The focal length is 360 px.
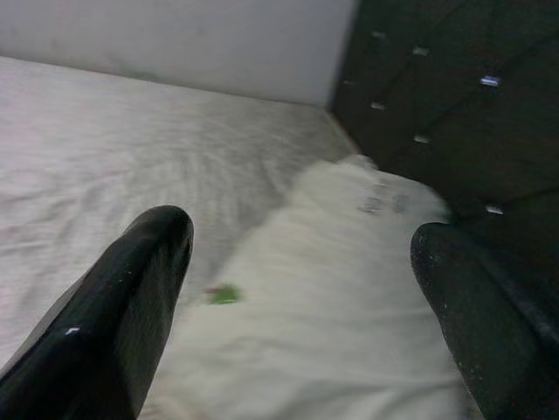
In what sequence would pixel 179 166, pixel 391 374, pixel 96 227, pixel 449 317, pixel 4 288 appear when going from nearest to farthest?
1. pixel 449 317
2. pixel 391 374
3. pixel 4 288
4. pixel 96 227
5. pixel 179 166

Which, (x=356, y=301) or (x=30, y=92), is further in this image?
(x=30, y=92)

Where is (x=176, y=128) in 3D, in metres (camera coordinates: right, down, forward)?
(-0.296, -0.227, 0.993)

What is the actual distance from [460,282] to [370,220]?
44.3cm

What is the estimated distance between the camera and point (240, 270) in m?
0.441

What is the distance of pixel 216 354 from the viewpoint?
0.364 m

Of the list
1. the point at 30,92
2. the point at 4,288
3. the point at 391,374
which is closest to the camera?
the point at 391,374

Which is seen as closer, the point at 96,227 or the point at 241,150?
the point at 96,227

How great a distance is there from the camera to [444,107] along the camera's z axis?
2.453 ft

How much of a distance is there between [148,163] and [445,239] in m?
0.816

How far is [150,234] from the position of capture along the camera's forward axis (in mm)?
81

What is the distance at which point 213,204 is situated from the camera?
0.738 meters

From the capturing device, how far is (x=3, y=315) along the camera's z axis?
448mm

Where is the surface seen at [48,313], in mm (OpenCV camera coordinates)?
(-40, 18, 61)

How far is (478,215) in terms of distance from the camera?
0.641m

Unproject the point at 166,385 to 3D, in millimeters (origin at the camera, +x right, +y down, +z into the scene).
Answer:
(-124, 187, 375)

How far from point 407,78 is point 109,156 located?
0.741 metres

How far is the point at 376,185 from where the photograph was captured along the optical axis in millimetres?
614

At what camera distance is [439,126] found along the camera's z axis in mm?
758

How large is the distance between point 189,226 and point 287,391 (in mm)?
289

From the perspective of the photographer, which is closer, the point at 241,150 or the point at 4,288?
the point at 4,288

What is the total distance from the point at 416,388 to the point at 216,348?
0.201 meters

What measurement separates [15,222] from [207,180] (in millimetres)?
363
